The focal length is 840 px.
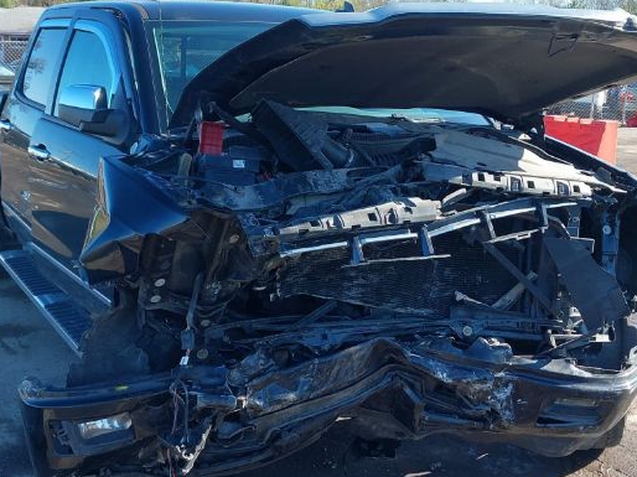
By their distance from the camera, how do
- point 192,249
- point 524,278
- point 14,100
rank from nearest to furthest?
point 192,249 → point 524,278 → point 14,100

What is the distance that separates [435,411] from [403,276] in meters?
0.59

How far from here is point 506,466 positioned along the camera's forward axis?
422 cm

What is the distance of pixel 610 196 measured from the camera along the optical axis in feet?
12.8

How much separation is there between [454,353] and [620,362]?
1.02 m

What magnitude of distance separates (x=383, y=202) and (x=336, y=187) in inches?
7.5

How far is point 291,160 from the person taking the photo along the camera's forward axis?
3.52m

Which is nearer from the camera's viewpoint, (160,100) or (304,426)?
(304,426)

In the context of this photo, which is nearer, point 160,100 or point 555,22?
point 555,22

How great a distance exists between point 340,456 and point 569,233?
1.56 meters

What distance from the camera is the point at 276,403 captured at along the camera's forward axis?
3.03 m

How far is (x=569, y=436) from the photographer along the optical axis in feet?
11.4

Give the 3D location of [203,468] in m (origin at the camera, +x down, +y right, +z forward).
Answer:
(0.83, -0.41, 3.06)

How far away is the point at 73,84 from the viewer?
4768mm

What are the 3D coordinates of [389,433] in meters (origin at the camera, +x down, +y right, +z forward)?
(0.78, 0.29, 3.41)

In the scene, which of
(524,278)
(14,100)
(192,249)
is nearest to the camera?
(192,249)

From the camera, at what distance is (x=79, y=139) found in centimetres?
444

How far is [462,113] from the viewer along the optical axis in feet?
15.8

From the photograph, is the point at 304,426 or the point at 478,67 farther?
the point at 478,67

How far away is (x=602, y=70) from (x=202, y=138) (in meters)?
2.10

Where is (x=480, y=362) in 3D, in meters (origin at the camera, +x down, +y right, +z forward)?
(0.47, 0.62, 3.21)

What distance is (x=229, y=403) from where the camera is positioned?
9.45ft

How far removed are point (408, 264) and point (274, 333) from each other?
647 millimetres
